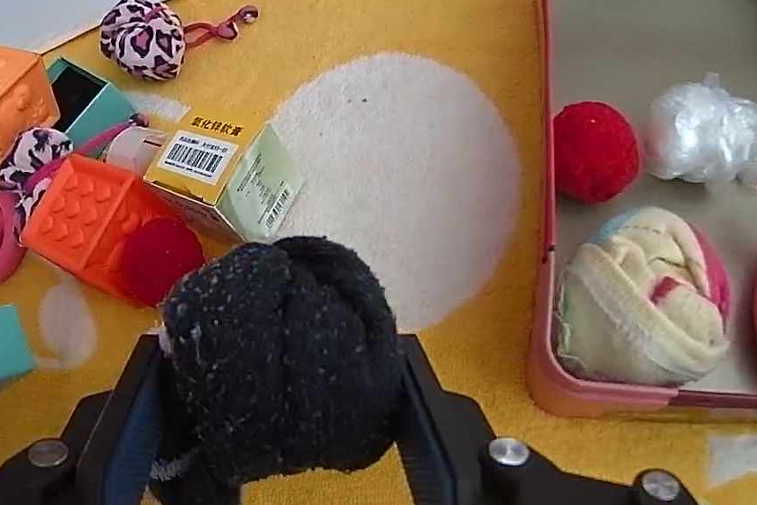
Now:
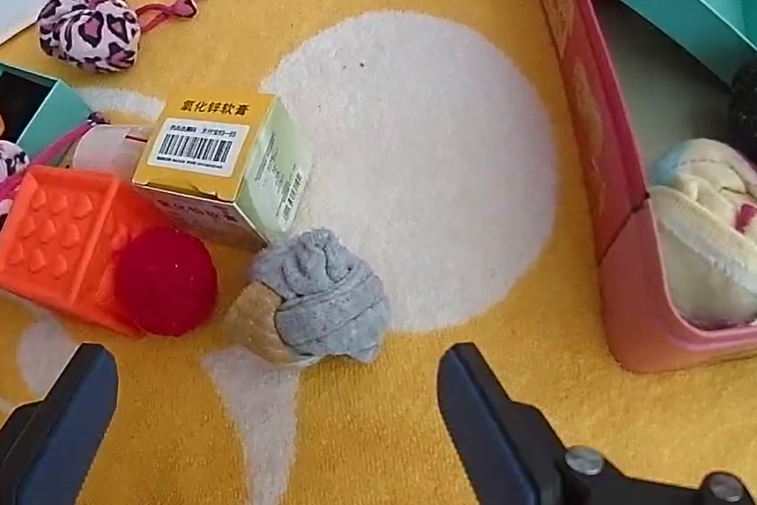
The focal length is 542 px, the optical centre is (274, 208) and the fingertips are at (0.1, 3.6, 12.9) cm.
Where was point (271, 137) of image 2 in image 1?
[257, 157]
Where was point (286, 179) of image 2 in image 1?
[272, 193]
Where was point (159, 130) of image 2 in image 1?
[171, 139]
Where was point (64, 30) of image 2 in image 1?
[120, 38]
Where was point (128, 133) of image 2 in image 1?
[148, 137]
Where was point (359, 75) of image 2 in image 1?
[361, 110]
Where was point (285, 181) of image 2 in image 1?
[270, 195]
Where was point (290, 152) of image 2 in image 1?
[278, 171]
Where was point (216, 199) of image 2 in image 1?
[202, 202]
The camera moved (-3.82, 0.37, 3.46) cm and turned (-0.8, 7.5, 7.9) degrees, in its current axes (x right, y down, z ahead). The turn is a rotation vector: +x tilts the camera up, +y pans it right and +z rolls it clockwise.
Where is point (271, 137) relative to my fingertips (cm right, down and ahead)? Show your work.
Match in image 1: (257, 157)
Lens distortion: small
Corrected for the turn = (257, 157) rotated by (0.8, -7.5, -7.9) degrees = (178, 156)
Shift in x = 178 - 271 = -93 px
Pixels from centre = 178 - 274 = -96 px
Depth = (focal length * move right - pixels from centre * move ahead) / shift = (542 * (-3.82) - (-96) * 3.46) / (-93) = (-2070.44 - (-332.16)) / (-93) = -1738.28 / (-93) = 18.7 cm
Right of the camera = (x - centre x) * depth / focal length = (271 - 274) * 18.7 / 542 = -0.1 cm
Down from the camera = (y - centre y) * depth / focal length = (137 - 208) * 18.7 / 542 = -2.4 cm
Offset = (right, down, depth) - fingertips = (-0.1, -2.4, 18.7) - (0.1, 3.6, 12.9) = (-0.2, -6.0, 5.8) cm
Between the fingers? no
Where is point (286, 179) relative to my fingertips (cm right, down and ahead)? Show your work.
Match in image 1: (272, 193)
Lens distortion: small
Corrected for the turn = (272, 193) rotated by (0.8, -7.5, -7.9) degrees = (198, 191)
Shift in x = 198 - 286 = -88 px
Pixels from centre = 198 - 274 = -76 px
Depth = (focal length * move right - pixels from centre * move ahead) / shift = (542 * (-3.82) - (-76) * 3.46) / (-88) = (-2070.44 - (-262.96)) / (-88) = -1807.48 / (-88) = 20.5 cm
Right of the camera = (x - centre x) * depth / focal length = (286 - 274) * 20.5 / 542 = 0.5 cm
Down from the camera = (y - centre y) * depth / focal length = (179 - 208) * 20.5 / 542 = -1.1 cm
Offset = (right, down, depth) - fingertips = (0.5, -1.1, 20.5) - (0.1, 3.6, 12.9) = (0.4, -4.7, 7.6) cm
Between the fingers? no
